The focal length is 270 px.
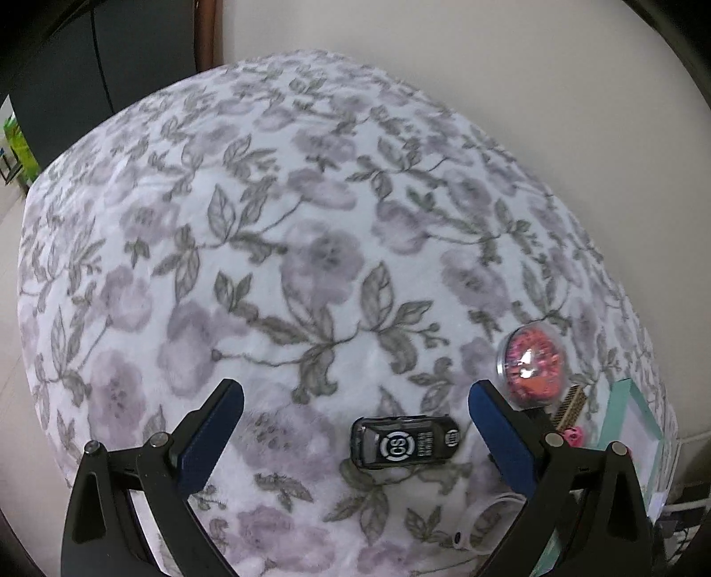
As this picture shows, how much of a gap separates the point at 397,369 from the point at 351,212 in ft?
0.435

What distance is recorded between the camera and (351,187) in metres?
0.235

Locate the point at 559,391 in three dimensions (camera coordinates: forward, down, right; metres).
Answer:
(0.166, 0.070, 0.165)

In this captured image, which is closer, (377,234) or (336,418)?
(336,418)

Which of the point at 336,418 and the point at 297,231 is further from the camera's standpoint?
the point at 297,231

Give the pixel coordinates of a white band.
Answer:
[468,527]

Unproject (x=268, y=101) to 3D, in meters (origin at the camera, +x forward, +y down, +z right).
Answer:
(0.280, -0.275, -0.116)

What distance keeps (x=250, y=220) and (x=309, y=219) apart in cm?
4.8

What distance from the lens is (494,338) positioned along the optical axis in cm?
20.3

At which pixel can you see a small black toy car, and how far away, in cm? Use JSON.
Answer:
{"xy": [405, 442], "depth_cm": 13.7}

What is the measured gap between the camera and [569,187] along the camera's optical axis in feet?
1.026

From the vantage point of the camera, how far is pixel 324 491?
0.140m

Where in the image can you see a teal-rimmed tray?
(622, 400)

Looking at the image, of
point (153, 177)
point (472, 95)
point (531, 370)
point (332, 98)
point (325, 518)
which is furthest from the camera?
point (472, 95)

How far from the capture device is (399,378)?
0.177 m

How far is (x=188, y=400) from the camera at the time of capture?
14.4cm

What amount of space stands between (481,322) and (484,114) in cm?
39.0

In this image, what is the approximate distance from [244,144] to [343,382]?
25.6 cm

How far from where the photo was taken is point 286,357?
0.553 feet

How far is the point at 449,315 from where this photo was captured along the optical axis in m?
0.203
